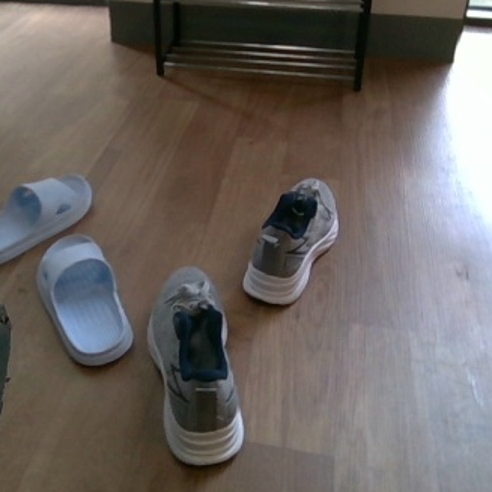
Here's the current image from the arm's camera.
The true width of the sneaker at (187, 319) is 0.074 metres.
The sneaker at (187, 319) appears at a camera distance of 0.626 metres.
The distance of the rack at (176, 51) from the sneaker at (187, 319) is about 1.135 metres.
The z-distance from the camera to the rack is 1.637 metres.
